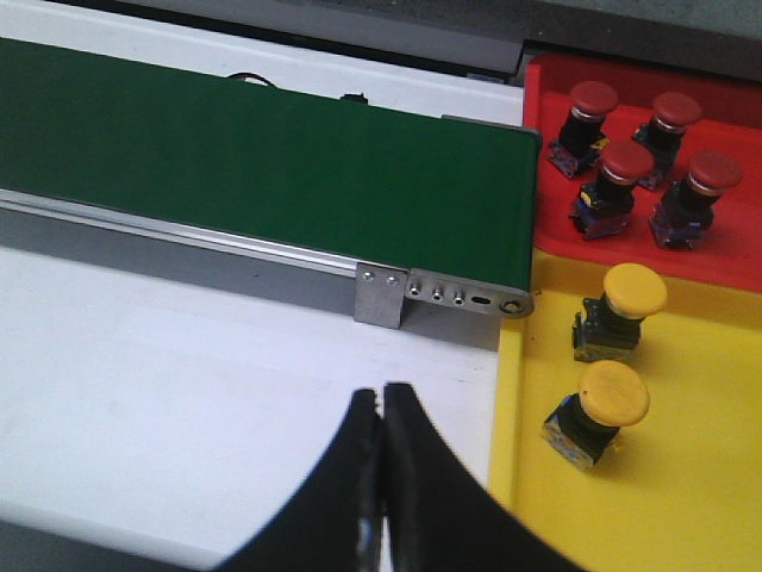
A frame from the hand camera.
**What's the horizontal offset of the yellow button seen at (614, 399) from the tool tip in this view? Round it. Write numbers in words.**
right twelve centimetres

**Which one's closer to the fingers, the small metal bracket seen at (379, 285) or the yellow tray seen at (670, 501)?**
the small metal bracket

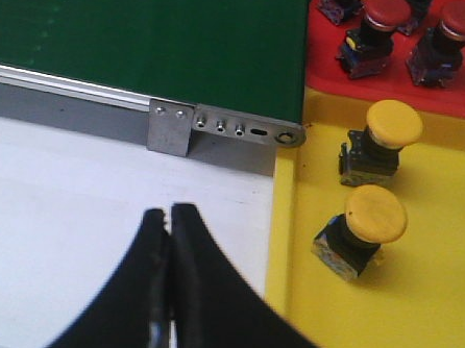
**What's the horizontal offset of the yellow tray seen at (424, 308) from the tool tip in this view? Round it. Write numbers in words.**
right eighteen centimetres

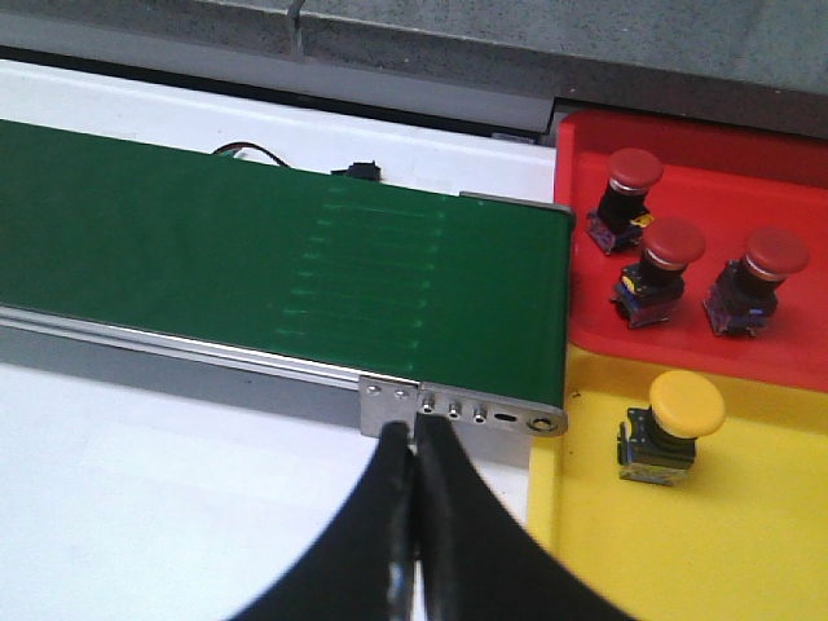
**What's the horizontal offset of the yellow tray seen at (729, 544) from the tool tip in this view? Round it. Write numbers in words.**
right eighteen centimetres

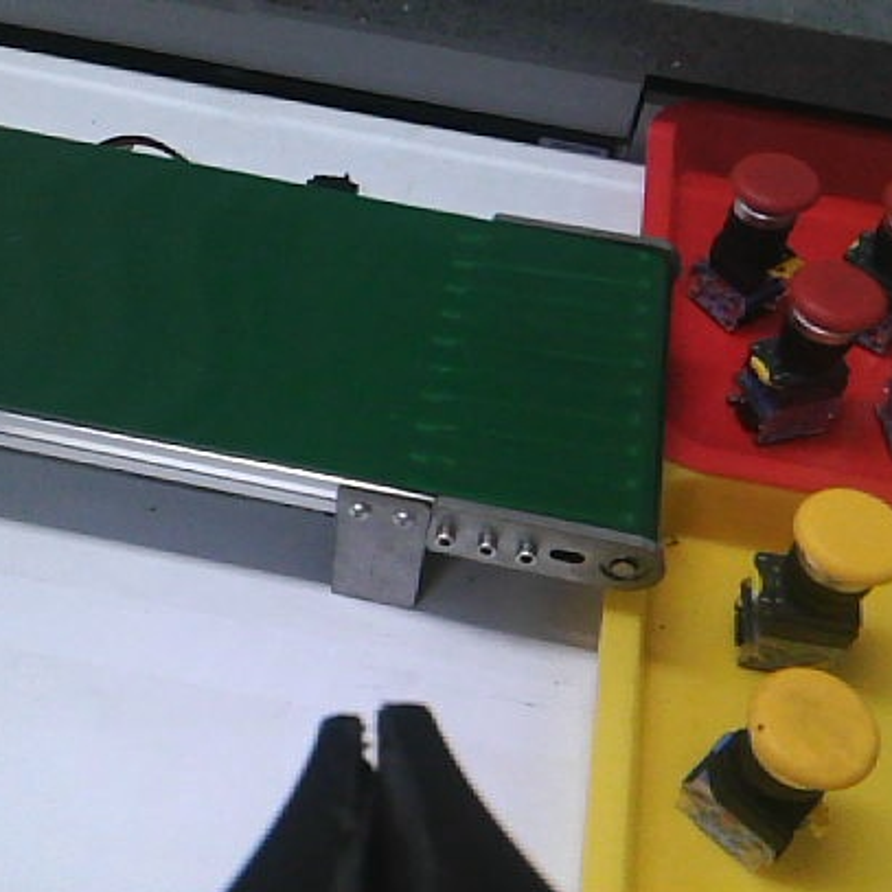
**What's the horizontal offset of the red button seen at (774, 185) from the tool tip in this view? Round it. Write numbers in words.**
right seventeen centimetres

